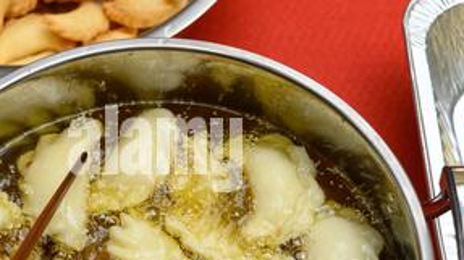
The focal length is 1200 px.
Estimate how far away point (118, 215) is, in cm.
78.1
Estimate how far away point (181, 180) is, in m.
0.79
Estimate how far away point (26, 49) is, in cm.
86.6
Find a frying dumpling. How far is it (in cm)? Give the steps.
Pixel: (55, 173)
Edges: (57, 239), (75, 120)
Apparent span = √((75 − 57)² + (239 − 120)²) = 120 px
Actual span ≈ 7.9 cm
Distance = focal length × actual span ÷ apparent span = 1200 × 7.9 ÷ 120 = 79.0 cm
